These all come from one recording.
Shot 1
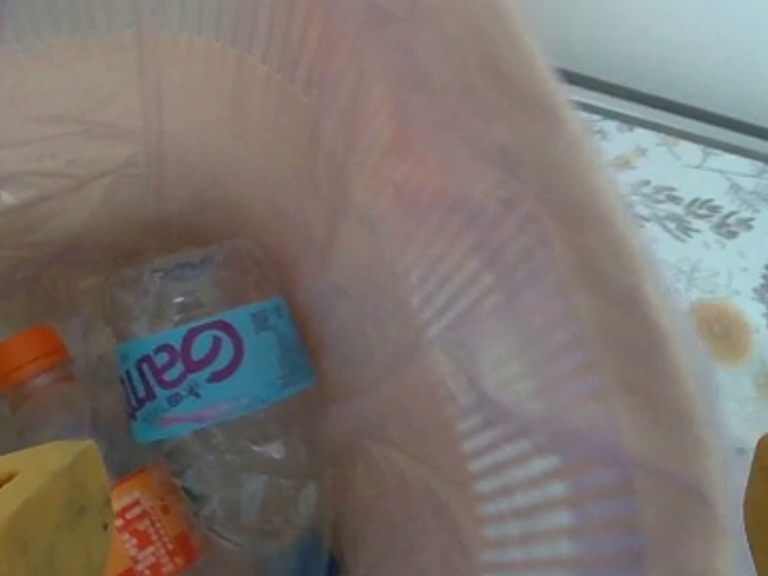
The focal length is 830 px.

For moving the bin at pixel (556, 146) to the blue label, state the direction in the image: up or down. down
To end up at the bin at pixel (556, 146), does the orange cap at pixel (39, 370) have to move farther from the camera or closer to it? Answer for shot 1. closer
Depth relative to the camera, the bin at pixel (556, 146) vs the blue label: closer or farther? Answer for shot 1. closer
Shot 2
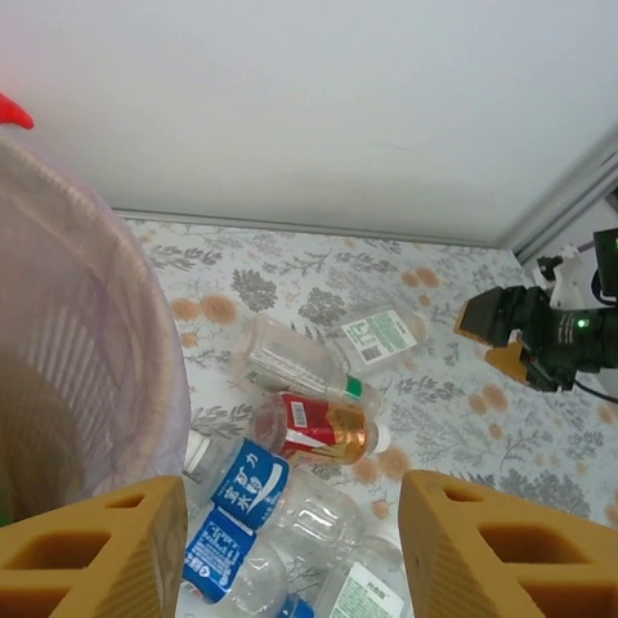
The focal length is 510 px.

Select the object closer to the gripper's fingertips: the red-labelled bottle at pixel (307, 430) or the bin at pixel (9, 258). bin
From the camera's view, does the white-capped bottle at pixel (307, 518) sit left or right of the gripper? right
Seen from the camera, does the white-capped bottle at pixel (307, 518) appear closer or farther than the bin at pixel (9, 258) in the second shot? farther
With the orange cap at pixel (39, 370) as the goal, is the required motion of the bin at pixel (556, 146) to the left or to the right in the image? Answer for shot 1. left
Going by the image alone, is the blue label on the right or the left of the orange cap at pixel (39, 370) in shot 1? right
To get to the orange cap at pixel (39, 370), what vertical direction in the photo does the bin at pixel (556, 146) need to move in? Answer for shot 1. down
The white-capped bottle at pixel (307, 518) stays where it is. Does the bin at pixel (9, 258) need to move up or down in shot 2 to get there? down
